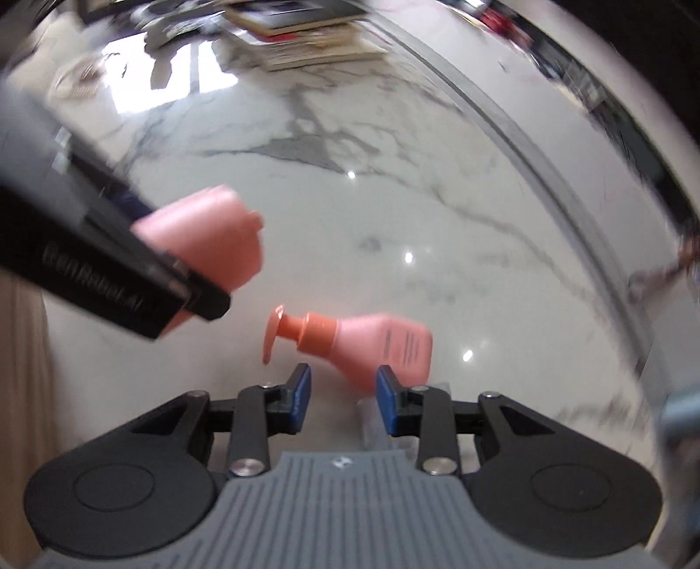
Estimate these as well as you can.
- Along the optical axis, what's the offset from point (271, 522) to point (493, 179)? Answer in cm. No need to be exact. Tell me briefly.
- Behind point (271, 522), at a greater camera distance, sits point (493, 179), by 32 cm.
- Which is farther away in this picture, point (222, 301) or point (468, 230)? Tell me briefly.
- Between point (222, 301) and point (468, 230), the one lying at greater depth is point (468, 230).
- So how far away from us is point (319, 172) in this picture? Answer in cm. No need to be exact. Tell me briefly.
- Relative to the camera, point (319, 172) sits at a depth of 29 cm.
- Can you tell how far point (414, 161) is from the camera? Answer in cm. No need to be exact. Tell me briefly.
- Along the camera's viewing axis, point (414, 161) is 33 cm out.
